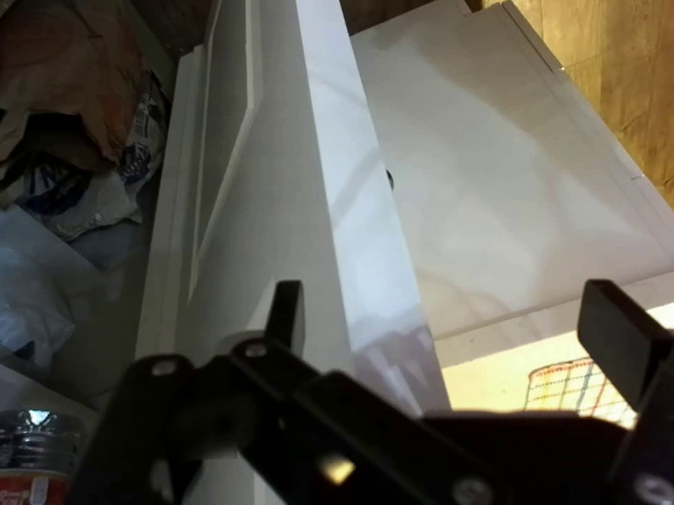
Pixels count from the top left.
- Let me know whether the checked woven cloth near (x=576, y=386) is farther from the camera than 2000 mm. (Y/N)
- N.
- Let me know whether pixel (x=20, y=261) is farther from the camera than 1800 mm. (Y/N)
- N.
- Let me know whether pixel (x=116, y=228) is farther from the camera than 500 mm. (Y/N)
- Y.
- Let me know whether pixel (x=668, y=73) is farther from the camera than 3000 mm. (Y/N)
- N.
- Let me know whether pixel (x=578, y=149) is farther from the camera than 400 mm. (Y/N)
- Y.
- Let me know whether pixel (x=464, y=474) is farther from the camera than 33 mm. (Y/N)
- Y.
